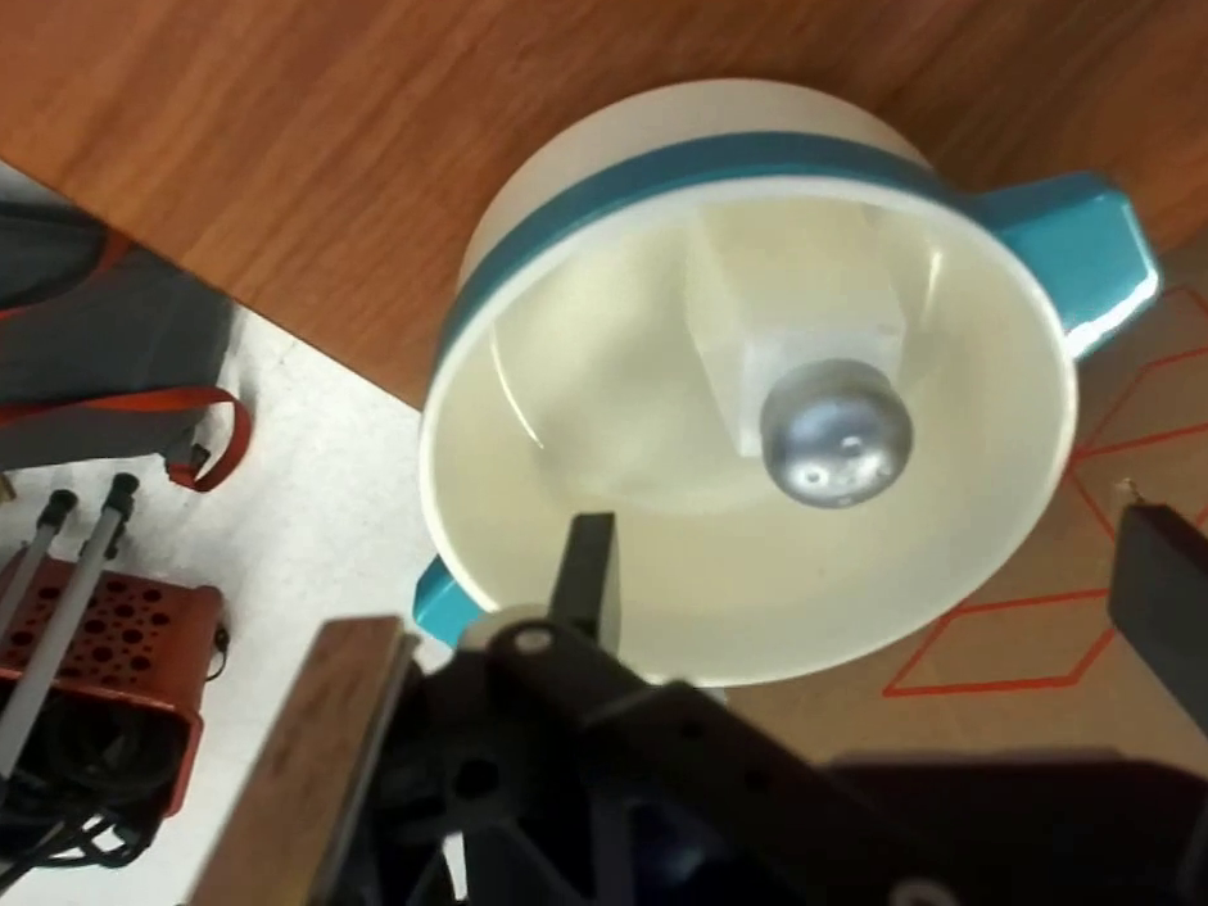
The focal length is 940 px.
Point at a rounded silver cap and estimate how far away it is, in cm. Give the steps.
Position in the image: (837, 429)
Endpoints: (761, 438), (912, 429)
Size in pixels = sqrt((912 - 761)^2 + (438 - 429)^2) = 151 px
True size: about 2.5 cm
Distance from the camera = focal length * true size / size in pixels = 940 * 2.5 / 151 = 15.6 cm
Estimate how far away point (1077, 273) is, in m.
0.158
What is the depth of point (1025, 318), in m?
0.165
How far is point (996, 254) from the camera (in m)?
0.151
